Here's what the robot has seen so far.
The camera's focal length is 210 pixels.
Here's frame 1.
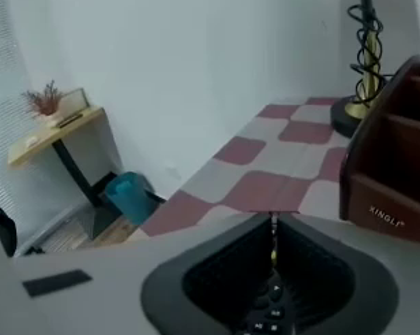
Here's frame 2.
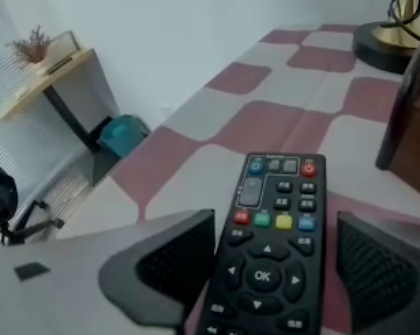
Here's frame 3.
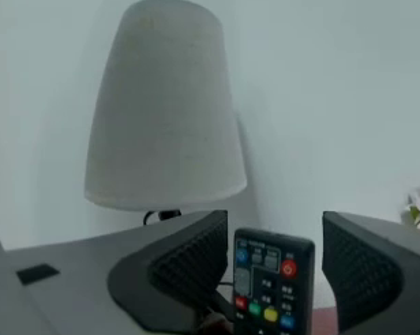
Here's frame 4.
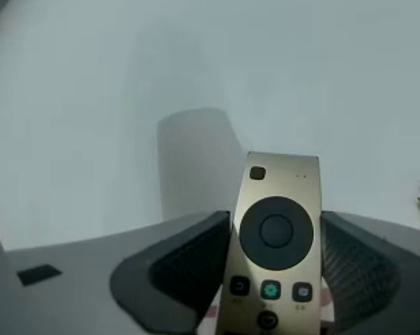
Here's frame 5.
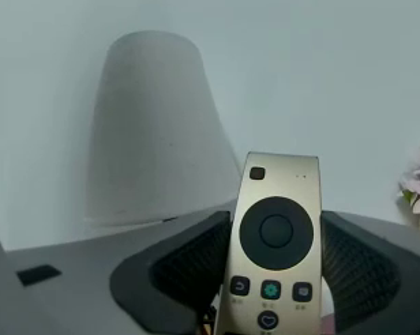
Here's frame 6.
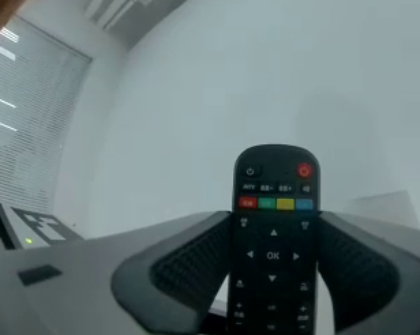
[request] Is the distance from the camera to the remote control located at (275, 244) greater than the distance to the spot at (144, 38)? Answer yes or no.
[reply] No
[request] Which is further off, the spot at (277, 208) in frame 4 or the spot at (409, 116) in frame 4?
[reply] spot at (409, 116) in frame 4
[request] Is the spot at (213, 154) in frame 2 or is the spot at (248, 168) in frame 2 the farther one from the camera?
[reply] spot at (213, 154) in frame 2
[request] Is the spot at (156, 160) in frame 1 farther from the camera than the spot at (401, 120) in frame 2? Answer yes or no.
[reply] Yes
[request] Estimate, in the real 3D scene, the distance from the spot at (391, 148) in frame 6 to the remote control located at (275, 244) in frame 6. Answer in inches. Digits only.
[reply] 17.1
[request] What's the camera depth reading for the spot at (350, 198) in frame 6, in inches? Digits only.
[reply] 16.0
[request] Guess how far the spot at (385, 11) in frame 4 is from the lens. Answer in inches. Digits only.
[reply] 9.9
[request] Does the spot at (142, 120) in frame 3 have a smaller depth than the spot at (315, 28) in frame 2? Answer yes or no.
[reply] Yes
